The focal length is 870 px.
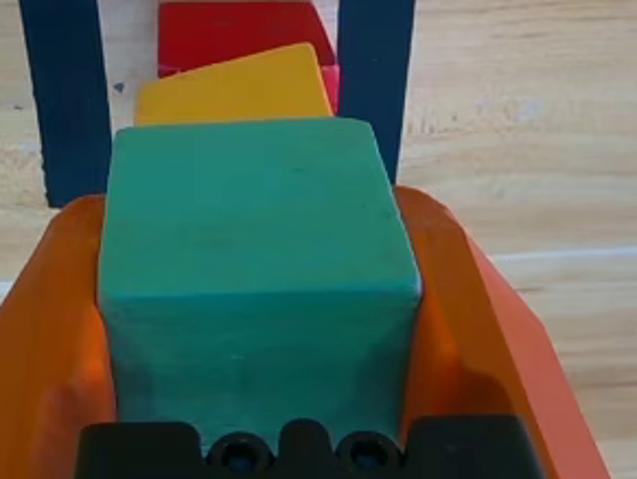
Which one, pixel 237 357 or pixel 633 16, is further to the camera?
pixel 633 16

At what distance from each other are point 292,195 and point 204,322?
2.2 cm

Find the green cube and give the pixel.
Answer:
(255, 267)

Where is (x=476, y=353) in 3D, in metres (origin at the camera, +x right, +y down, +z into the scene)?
(0.017, 0.013, 0.101)

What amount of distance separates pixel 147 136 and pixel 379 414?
2.08 inches

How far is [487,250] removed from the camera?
0.278 metres

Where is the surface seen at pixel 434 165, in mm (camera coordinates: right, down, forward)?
(33, -22, 256)

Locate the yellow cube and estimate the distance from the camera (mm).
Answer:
[239,92], 170 mm

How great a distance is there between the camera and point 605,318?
11.94 inches

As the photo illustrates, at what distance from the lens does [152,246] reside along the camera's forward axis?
0.112 metres

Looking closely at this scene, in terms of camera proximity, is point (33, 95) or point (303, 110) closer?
point (303, 110)

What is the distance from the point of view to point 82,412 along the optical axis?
0.317 ft

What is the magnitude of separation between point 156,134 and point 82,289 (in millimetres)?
32

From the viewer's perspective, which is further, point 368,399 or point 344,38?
point 344,38

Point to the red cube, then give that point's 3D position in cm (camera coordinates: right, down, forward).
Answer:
(239,36), at (-1.9, -4.9, 20.4)

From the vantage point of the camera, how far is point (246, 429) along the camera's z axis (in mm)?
124

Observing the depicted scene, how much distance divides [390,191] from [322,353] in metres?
0.024

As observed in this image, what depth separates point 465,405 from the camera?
102mm

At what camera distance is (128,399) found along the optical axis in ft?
0.386

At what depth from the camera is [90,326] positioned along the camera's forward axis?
10.4cm
